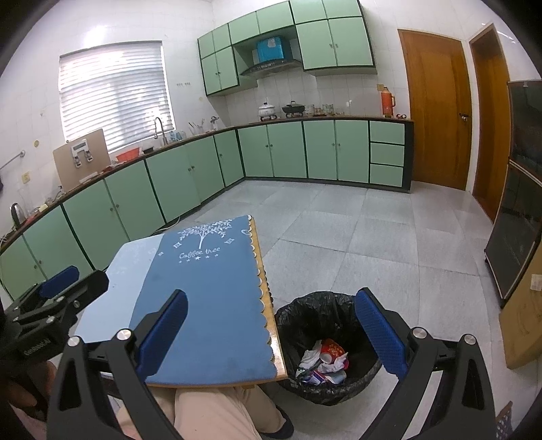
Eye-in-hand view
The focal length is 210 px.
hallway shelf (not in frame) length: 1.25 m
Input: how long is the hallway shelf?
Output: 1.25 m
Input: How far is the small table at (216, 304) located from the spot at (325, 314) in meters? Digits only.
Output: 0.35
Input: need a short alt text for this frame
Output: Kitchen with green cabinets and black grippers in the foreground
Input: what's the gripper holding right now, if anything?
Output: nothing visible
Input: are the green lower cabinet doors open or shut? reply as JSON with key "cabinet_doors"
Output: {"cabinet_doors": "shut"}
